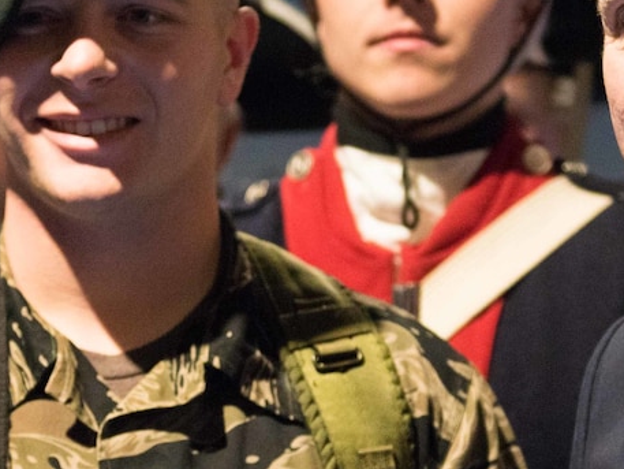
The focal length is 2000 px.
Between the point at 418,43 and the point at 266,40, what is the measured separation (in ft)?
4.48

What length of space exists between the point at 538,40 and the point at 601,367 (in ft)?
4.65

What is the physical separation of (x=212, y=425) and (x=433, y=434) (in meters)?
0.26

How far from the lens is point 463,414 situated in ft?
7.82

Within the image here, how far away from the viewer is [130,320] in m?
2.40

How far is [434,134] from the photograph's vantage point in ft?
11.2

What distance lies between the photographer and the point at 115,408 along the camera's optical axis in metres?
2.33

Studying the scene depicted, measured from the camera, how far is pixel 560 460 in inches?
122

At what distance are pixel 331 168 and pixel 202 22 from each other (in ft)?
3.66

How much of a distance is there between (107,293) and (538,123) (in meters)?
2.64

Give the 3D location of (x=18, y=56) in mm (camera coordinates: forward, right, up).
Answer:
(2342, -338, 204)

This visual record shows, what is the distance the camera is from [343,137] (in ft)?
11.4

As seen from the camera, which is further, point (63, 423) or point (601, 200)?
point (601, 200)

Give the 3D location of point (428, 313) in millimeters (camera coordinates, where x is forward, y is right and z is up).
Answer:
(3280, 190, -130)

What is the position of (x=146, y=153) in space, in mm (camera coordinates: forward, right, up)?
(2330, -190, 93)

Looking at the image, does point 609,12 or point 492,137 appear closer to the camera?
point 609,12

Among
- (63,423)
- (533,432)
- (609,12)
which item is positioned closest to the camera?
(609,12)

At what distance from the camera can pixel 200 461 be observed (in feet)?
7.59

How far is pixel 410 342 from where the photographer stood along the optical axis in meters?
2.44

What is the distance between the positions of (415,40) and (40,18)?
3.43 feet

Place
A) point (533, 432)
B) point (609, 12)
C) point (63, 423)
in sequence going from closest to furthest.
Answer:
point (609, 12) < point (63, 423) < point (533, 432)

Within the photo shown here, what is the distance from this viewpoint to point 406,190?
3.39 meters

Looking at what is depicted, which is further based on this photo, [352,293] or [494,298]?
[494,298]
